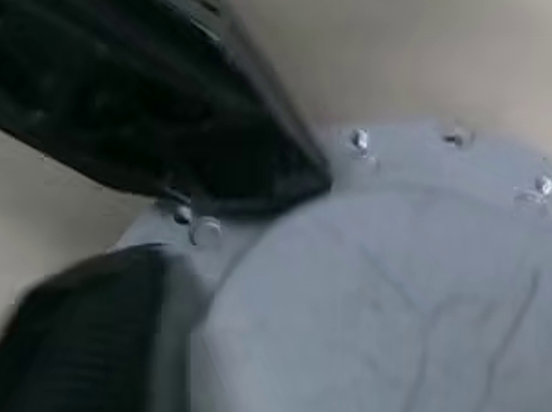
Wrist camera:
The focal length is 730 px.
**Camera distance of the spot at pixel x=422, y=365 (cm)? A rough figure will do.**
9 centimeters.

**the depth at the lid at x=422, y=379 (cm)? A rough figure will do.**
9 centimeters.

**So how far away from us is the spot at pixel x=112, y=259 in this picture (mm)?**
90 millimeters.

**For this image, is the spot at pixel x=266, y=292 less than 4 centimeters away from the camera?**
No.

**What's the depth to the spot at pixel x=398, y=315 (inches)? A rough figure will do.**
4 inches.

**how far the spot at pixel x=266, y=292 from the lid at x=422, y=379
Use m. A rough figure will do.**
0.02 meters.

